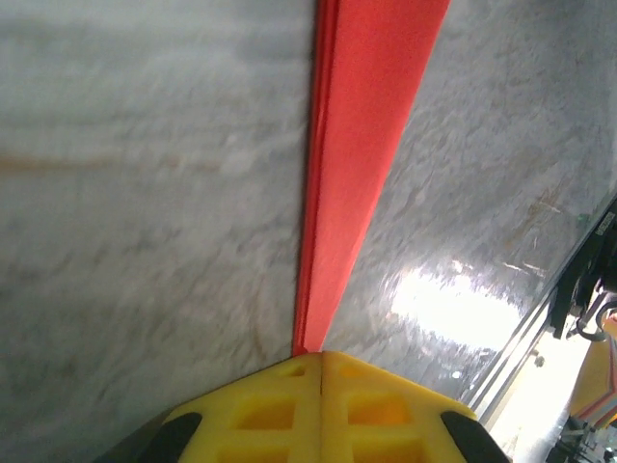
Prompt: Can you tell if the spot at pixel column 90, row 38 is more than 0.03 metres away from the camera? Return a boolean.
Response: true

